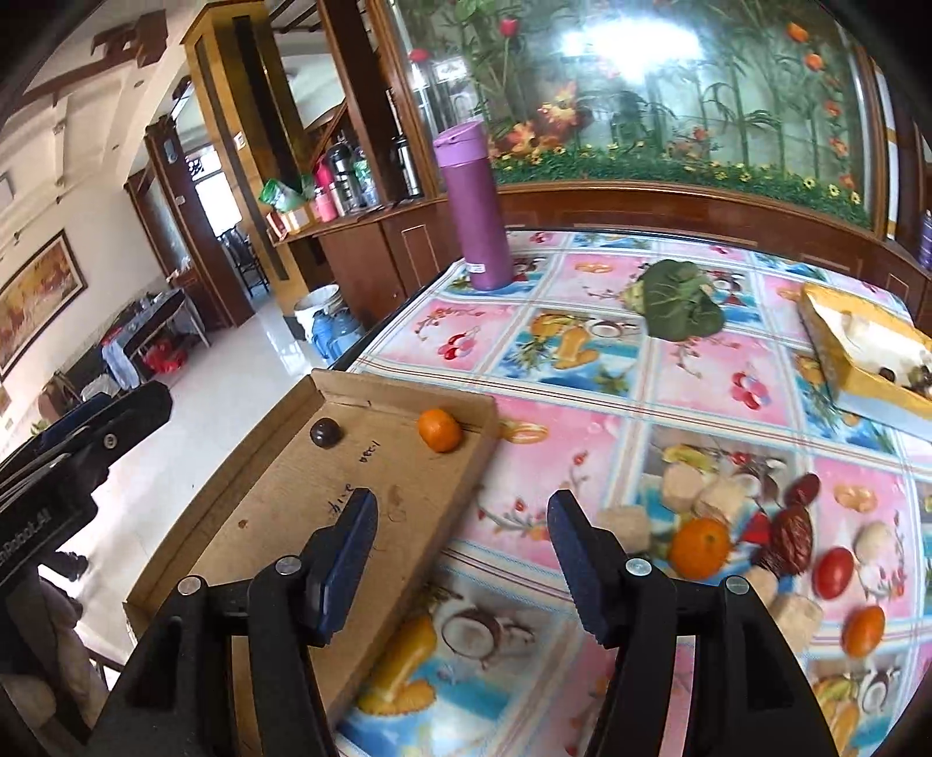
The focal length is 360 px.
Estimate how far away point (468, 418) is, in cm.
26.4
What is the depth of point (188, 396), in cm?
226.8
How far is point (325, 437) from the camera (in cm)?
29.0
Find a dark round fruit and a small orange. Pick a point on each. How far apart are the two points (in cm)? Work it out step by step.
Dark round fruit: at (325, 432), depth: about 29.0 cm
Small orange: at (438, 427), depth: about 25.3 cm
Difference in the image plane: about 10.0 cm
Depth difference = 29.0 - 25.3 = 3.7 cm
Total distance = sqrt(difference in the image plane^2 + depth difference^2) = sqrt(10.0^2 + 3.7^2) = 10.7 cm
